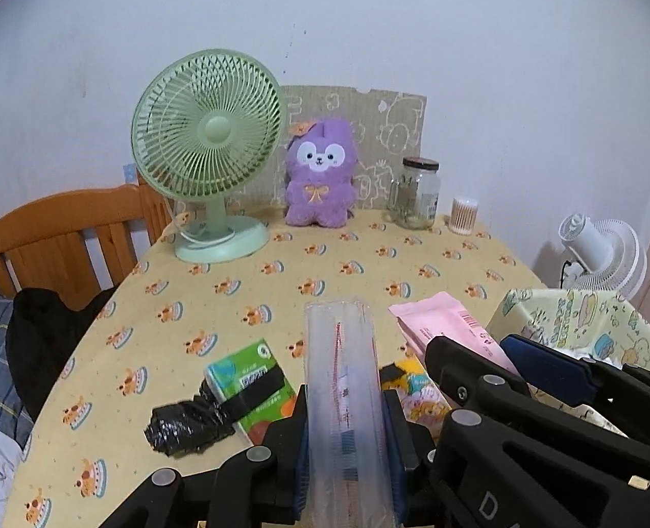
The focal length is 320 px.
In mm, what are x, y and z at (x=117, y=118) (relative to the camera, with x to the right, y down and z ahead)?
(-475, -355, 553)

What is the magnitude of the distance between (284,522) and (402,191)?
602mm

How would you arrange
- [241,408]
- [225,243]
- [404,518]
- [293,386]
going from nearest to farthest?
[404,518]
[241,408]
[293,386]
[225,243]

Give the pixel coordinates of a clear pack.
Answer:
(344, 415)

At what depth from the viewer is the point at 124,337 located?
12.54 inches

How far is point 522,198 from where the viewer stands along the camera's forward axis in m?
0.711

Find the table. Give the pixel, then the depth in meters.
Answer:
(341,273), 0.454 meters

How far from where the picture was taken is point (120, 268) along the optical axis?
702 millimetres

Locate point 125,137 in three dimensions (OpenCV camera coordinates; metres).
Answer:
(-0.457, -0.310, 0.579)

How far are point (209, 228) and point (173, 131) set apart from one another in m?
0.214

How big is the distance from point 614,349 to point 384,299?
30.7 cm

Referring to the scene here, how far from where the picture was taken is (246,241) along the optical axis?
0.517m

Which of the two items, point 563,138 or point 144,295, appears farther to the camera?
point 563,138

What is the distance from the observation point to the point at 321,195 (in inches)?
22.83

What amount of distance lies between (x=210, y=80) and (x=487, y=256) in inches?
21.04

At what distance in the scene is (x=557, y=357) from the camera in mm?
100

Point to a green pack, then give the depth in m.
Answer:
(255, 362), 0.225 m

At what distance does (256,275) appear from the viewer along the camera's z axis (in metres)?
0.448

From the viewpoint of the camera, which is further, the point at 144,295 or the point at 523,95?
the point at 523,95

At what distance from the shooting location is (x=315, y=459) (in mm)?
78
